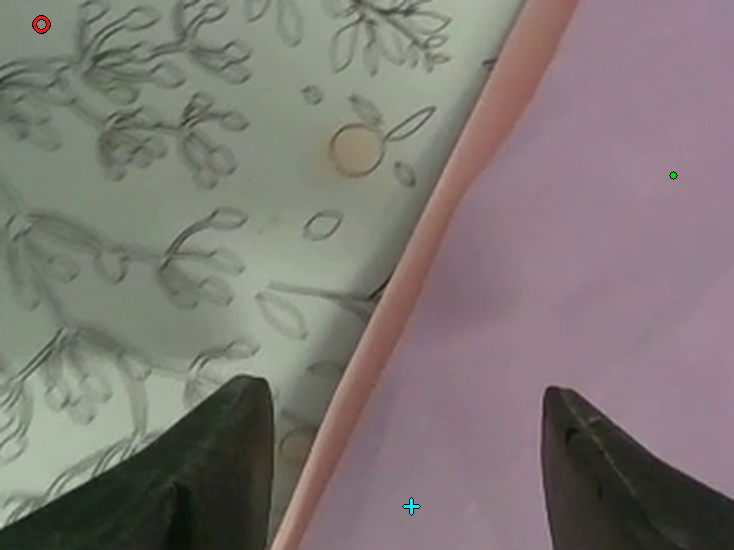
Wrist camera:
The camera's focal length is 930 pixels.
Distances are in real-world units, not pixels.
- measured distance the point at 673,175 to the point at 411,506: 3.2 inches
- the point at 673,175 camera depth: 6.8 inches
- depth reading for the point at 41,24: 5.3 inches
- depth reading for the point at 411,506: 7.1 inches
